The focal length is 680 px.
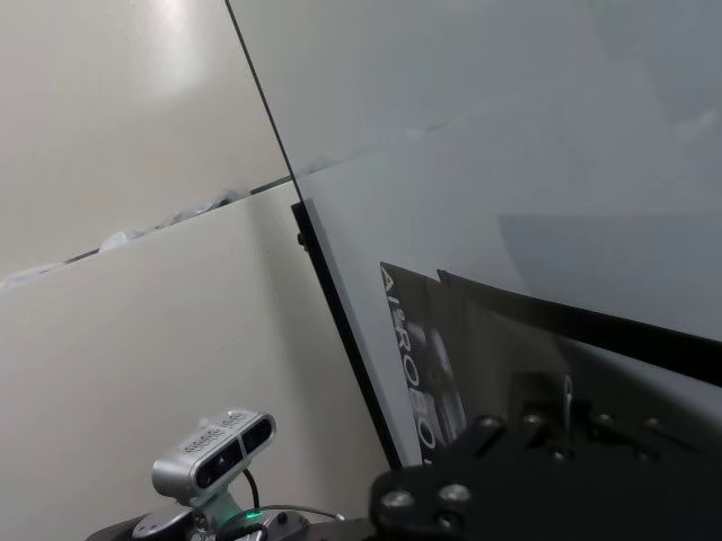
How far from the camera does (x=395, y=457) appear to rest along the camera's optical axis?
0.992 metres

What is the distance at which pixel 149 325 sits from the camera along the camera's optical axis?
1.087 meters

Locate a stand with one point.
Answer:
(221,507)

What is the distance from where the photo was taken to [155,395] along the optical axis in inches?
43.20

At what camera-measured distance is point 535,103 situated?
0.809 ft

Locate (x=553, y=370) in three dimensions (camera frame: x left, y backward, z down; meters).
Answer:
(-0.084, -0.315, 0.042)

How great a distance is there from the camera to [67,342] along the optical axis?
1.077 metres

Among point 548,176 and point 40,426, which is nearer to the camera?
point 548,176

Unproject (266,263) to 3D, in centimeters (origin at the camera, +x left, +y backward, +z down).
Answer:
(16.7, -109.5, -2.7)

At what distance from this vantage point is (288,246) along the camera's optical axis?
109.6cm

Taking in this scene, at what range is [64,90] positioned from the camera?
3.907 feet

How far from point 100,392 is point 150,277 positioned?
0.653 feet

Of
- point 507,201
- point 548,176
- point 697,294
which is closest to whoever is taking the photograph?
point 697,294

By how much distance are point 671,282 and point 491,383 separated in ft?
0.653

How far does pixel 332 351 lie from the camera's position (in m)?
1.118

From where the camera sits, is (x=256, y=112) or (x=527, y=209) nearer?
(x=527, y=209)

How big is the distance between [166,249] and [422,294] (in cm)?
69.8

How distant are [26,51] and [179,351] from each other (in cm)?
58.6
